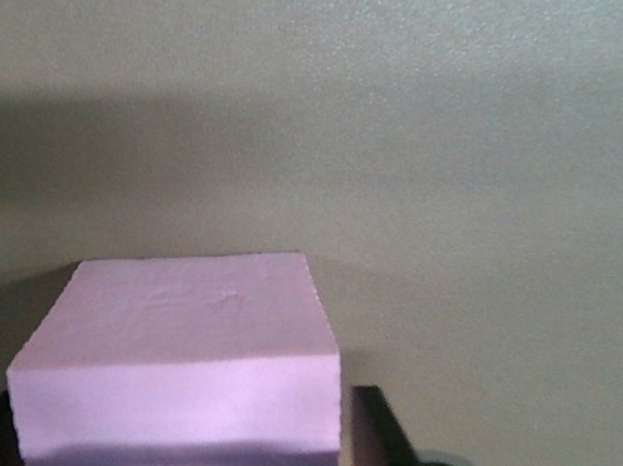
> how much to move the arm left or right and up or down so it lines up with the pink block
(in meters)
Approximately 0.000m left and 0.027m up.
> Looking at this photo, what's the depth of the pink block? (in meters)
Roughly 0.111m from the viewpoint.
